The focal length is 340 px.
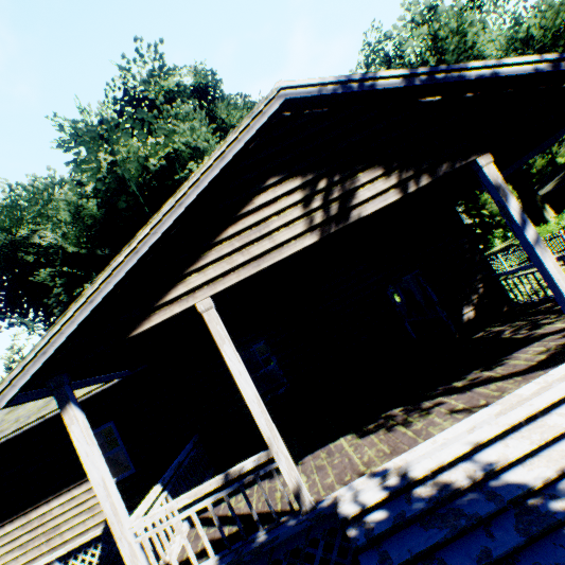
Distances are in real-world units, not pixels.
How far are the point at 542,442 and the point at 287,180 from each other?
196 inches

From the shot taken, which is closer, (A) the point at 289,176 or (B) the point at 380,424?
(A) the point at 289,176

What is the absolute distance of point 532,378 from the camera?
554 cm

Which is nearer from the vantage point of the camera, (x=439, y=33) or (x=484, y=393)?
(x=484, y=393)

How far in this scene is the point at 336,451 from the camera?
6492 mm

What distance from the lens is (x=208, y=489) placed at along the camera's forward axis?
15.6 ft

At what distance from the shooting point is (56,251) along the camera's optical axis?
1956cm

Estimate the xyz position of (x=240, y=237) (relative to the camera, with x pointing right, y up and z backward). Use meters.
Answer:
(-0.68, 0.70, -5.33)

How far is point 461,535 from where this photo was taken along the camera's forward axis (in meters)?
4.50

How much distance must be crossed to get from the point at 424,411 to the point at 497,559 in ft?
9.20

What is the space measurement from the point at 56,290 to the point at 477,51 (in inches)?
1628

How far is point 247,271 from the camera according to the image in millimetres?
5245

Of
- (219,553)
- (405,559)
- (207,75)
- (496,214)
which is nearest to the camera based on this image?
(405,559)

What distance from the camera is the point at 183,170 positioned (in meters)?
18.0

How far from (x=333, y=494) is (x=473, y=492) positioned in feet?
5.96

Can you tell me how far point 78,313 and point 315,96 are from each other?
464cm

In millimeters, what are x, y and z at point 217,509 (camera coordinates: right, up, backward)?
(-1308, -4530, -6541)

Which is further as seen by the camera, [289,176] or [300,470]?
[300,470]

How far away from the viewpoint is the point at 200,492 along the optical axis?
15.5 ft

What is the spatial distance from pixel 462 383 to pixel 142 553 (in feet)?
20.3

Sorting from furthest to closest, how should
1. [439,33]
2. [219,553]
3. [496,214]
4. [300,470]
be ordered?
[496,214] > [439,33] > [300,470] > [219,553]

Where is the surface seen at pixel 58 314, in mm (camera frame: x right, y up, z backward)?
(-11745, -1651, -17147)

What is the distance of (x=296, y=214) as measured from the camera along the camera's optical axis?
5.43 meters
